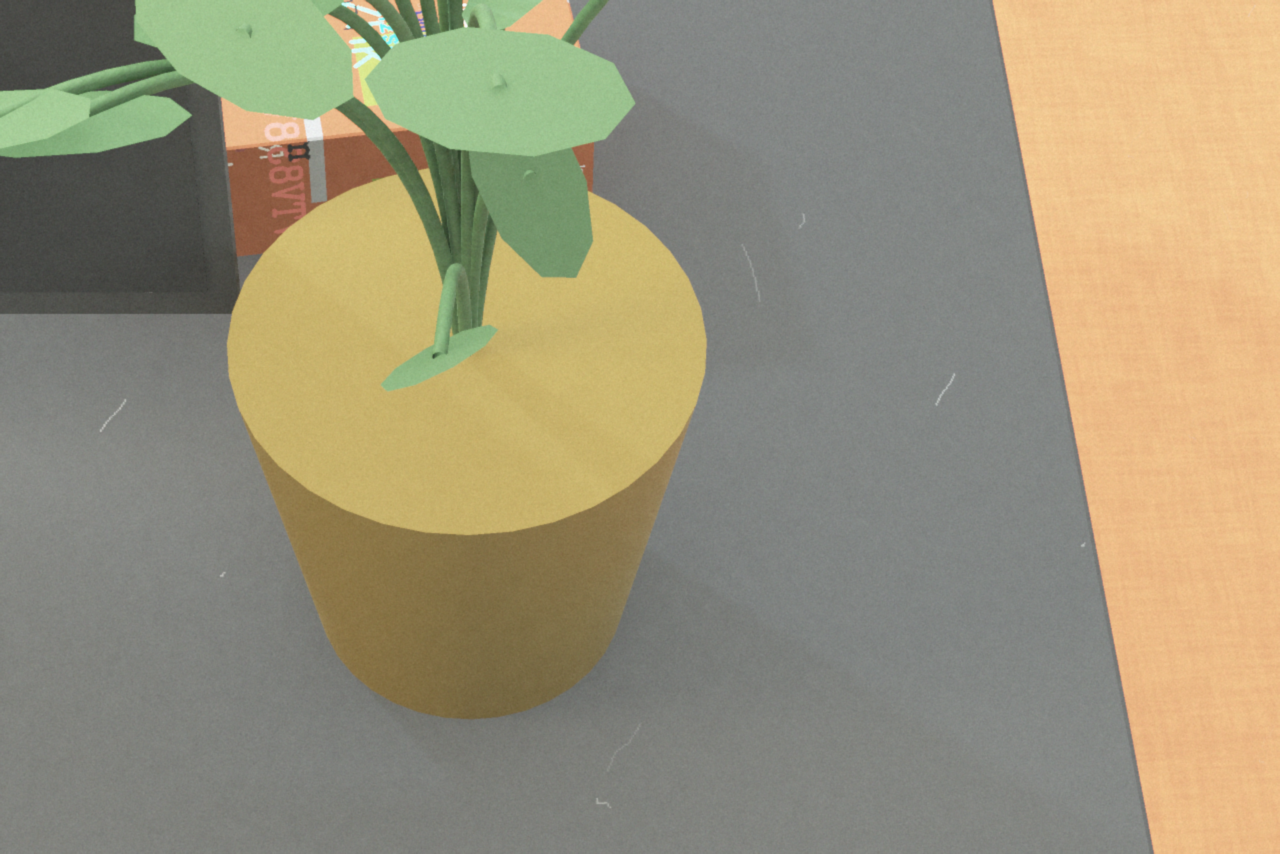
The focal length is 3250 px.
From this vantage point, how far off is pixel (1245,761)? Reply in plain English.
Approximately 177.7 centimeters.

Judge whether pixel (653,288) lies more than 60 centimeters away from the camera. Yes or no?
yes

Pixel (1090,89) is how far from the camera? Reply in plain English.
It's 209.1 centimeters away.

the depth at pixel (692,459)? Reply in plain English.
Close to 110.1 centimeters.

